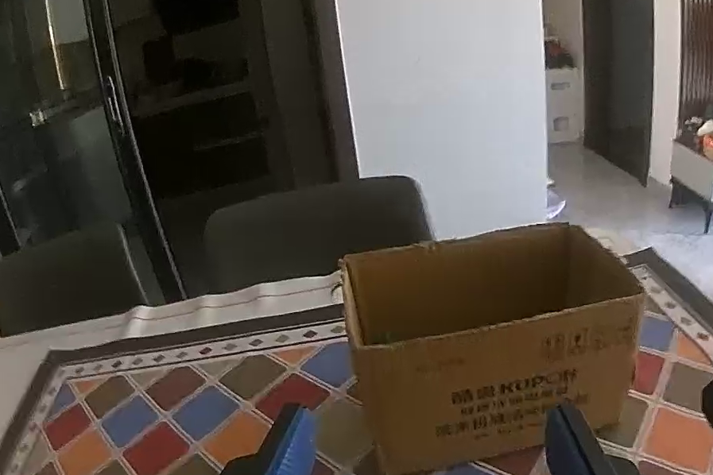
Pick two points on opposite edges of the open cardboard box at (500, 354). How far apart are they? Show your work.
Actual size ≈ 20.4 cm
Edges: (482, 235), (516, 451)
Apparent size = sqrt((516 - 482)^2 + (451 - 235)^2) = 219 px
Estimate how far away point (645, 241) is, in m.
2.208
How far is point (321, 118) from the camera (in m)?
1.434
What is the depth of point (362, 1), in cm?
116.2
